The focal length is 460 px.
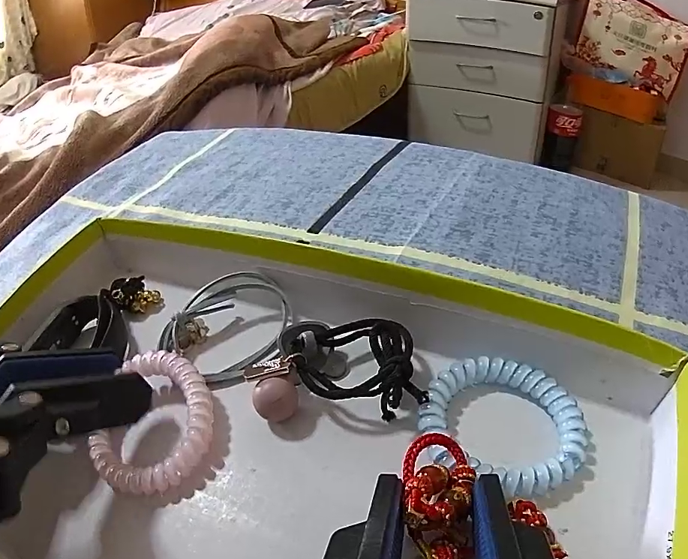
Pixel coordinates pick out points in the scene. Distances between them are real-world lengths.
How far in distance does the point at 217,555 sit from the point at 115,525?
0.04 m

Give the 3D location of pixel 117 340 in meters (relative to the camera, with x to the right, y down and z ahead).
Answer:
(-0.097, 0.021, 0.178)

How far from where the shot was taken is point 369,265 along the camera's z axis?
0.16m

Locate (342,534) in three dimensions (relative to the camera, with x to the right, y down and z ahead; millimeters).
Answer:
(-2, 54, 88)

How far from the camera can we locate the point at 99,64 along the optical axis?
1.37m

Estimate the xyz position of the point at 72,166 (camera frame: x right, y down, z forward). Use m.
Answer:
(-0.403, -0.184, 0.584)

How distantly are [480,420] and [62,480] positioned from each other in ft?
0.51

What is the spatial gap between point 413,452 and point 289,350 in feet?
0.18

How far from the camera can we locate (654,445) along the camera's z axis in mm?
117

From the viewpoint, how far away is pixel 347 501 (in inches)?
4.86

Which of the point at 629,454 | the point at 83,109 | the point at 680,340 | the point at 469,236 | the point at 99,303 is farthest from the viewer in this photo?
the point at 83,109

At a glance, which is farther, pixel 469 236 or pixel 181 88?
pixel 181 88

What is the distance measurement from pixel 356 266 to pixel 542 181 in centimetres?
15.7

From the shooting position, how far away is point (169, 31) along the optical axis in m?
1.62

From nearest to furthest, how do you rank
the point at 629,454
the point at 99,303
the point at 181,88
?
the point at 629,454 < the point at 99,303 < the point at 181,88

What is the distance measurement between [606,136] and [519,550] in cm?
148.7

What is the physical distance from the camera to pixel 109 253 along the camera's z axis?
234 millimetres

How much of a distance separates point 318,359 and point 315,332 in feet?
0.04

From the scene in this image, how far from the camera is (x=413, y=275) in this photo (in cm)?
15.5

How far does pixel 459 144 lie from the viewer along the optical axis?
1297 millimetres

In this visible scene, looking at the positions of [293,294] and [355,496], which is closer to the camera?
[355,496]

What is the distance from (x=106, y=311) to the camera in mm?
184
